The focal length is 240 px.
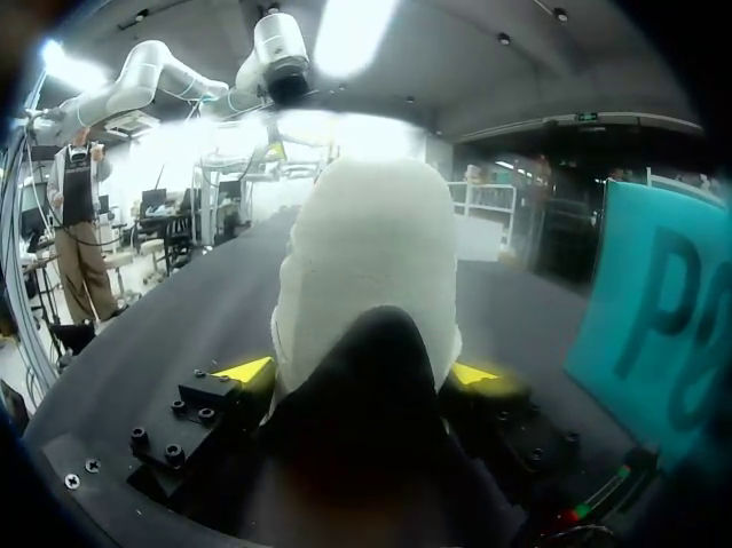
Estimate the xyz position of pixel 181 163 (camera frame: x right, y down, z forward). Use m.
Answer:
(-3.495, -2.144, 3.252)

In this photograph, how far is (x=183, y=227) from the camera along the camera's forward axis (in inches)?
93.86

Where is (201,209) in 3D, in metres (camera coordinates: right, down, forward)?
(-1.505, -0.595, 1.789)

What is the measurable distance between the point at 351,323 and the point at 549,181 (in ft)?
13.027

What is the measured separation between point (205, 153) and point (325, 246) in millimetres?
2124

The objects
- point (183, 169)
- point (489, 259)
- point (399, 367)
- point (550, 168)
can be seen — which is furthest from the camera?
point (183, 169)

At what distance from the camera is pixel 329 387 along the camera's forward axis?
0.070m

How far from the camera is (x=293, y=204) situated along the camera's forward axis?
153.85 inches

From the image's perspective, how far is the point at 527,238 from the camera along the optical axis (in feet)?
9.735

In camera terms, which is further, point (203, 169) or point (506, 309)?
point (203, 169)

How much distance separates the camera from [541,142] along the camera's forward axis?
2776 mm

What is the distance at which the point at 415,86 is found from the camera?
3.343m

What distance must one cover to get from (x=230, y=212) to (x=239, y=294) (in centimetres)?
401.1

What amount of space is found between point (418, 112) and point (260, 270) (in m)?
5.370

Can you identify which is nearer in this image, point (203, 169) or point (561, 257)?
point (203, 169)

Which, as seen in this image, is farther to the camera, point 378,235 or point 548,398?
point 548,398

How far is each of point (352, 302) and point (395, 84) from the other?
15.788 ft

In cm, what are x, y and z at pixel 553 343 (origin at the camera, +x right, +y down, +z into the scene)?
(18.9, 6.9, 18.1)

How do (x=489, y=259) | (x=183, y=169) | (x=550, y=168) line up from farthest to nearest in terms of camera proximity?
(x=183, y=169)
(x=550, y=168)
(x=489, y=259)

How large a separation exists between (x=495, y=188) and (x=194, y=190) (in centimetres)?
388.5

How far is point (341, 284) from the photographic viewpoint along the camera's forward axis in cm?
7.5

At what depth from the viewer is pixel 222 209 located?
10.384 ft

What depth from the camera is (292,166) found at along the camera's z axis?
2.500 m
